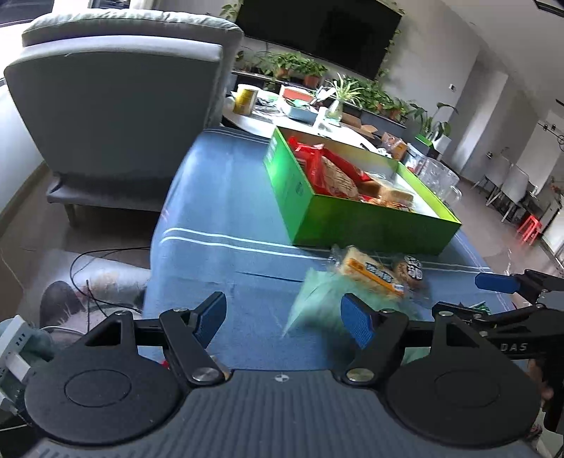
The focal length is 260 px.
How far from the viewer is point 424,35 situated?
205.0 cm

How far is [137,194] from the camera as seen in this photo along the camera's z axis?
75.0 cm

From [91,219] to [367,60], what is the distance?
281.6cm

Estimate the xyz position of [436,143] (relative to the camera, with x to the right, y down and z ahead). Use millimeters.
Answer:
(1908, -1134, 2702)

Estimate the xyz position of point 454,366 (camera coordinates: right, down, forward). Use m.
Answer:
(0.047, 0.036, 0.054)

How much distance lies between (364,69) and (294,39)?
2.744ft

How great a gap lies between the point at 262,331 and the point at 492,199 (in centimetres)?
476.0

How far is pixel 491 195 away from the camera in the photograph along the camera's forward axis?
3396 millimetres

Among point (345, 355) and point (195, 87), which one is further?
point (195, 87)

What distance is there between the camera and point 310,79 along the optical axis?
7.239ft

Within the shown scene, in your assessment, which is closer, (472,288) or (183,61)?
(472,288)

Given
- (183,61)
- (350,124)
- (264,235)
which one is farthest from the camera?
(350,124)

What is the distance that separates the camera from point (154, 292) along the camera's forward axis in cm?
19.5

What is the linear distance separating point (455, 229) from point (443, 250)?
6.7cm

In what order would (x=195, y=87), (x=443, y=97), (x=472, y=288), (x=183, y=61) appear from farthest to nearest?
(x=443, y=97) → (x=195, y=87) → (x=183, y=61) → (x=472, y=288)

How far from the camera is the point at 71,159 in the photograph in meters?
0.568

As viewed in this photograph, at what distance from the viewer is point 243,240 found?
0.272 meters

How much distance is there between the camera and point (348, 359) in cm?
19.9

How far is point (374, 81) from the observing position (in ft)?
7.984

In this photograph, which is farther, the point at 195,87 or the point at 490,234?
the point at 490,234

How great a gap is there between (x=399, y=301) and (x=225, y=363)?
169mm

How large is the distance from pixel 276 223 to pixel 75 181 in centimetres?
79.7

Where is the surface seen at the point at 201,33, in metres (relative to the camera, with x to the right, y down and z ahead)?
(-0.173, -0.437, 0.426)
